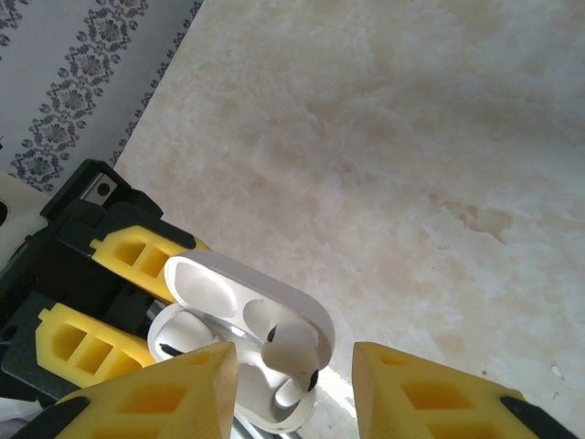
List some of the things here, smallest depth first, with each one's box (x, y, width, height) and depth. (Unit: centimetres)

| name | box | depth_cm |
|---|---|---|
| white wireless earbud | [261, 320, 58, 88] | 9.9 |
| white wireless earbud | [148, 305, 70, 56] | 11.4 |

